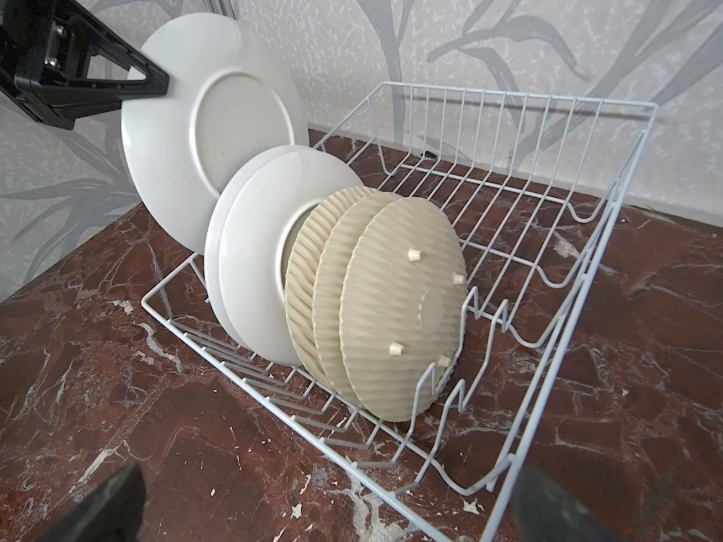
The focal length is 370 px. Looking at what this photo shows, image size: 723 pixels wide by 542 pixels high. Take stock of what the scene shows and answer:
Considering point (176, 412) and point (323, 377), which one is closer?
point (323, 377)

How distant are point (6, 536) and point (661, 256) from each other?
0.726 m

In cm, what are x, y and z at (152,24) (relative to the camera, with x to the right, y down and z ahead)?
(-39.5, -43.4, 66.3)

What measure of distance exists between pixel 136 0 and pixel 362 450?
785 millimetres

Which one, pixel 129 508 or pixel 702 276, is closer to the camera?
pixel 129 508

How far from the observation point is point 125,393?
415 mm

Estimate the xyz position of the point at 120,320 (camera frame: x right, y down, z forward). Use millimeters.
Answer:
(-341, 66, 492)

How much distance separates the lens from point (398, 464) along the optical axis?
333 millimetres

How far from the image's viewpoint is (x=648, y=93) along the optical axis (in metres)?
0.456

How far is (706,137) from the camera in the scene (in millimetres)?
452

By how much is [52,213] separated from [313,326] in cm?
65.8

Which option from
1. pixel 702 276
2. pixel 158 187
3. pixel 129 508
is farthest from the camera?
pixel 702 276

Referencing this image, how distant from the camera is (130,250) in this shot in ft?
1.940

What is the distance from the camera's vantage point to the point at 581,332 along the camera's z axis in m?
0.394

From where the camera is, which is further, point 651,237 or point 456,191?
point 456,191

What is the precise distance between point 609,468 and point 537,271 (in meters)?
0.196

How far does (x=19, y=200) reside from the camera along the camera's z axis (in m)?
0.588

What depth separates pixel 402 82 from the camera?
62.5 cm

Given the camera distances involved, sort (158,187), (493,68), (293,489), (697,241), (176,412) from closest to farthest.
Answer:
1. (158,187)
2. (293,489)
3. (176,412)
4. (697,241)
5. (493,68)

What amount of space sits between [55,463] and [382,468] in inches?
13.86

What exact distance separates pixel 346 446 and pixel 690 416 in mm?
285

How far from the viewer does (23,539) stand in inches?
12.86

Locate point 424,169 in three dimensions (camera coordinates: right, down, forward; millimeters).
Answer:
(95, -148, 598)
